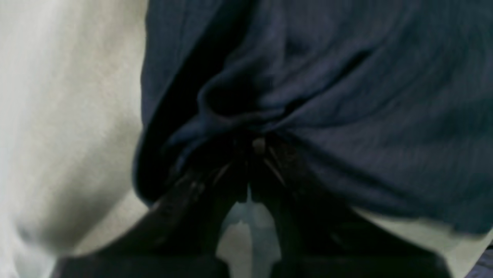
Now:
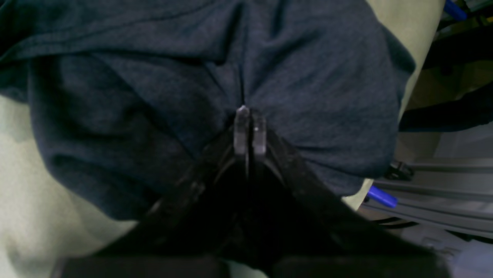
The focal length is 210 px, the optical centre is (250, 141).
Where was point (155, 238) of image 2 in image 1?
on the gripper
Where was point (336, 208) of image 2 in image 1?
on the gripper
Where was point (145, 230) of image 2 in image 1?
on the gripper
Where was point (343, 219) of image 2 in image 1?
on the gripper
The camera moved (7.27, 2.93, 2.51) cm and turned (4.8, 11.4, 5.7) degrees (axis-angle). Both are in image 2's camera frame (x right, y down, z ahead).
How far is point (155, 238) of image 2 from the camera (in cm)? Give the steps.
In image 1: it moves with the camera, so can't triangulate
Estimated depth ~ 5.2 cm
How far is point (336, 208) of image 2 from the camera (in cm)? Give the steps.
In image 1: it moves with the camera, so can't triangulate
Estimated depth ~ 6.0 cm
